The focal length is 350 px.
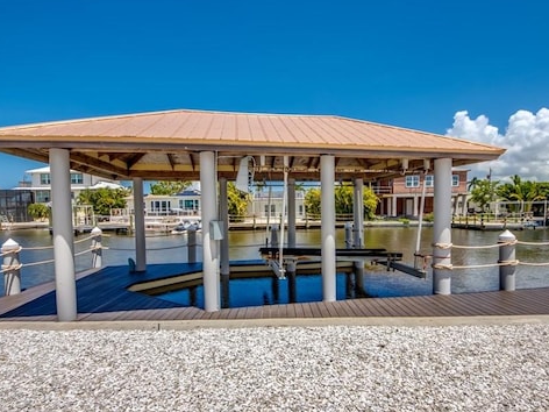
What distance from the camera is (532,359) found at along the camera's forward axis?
381cm

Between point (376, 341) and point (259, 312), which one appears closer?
point (376, 341)

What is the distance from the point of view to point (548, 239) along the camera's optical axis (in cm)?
2568

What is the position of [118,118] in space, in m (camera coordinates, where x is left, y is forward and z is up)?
(2.72, 6.20, 1.52)

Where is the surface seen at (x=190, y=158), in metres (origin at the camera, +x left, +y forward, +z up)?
(1.81, 7.62, 1.01)

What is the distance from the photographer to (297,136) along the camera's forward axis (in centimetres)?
582

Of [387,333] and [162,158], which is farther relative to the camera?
[162,158]

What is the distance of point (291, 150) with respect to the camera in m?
5.43

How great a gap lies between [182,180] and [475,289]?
347 inches

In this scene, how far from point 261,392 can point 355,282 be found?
663cm

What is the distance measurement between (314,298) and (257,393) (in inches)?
186

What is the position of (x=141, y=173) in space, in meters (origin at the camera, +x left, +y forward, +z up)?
(3.41, 9.08, 0.81)

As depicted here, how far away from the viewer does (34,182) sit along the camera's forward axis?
4651cm

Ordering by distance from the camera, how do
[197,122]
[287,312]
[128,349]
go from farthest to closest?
1. [197,122]
2. [287,312]
3. [128,349]

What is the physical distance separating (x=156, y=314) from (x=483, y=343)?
183 inches

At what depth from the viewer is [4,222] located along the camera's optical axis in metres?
40.6

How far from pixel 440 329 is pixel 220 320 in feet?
10.3

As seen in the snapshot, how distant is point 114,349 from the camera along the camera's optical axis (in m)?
4.32

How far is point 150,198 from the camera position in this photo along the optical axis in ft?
145

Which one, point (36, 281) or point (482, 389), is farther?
point (36, 281)

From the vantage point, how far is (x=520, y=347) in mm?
4111

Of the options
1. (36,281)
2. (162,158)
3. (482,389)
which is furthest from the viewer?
(36,281)

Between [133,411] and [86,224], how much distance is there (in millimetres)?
39177
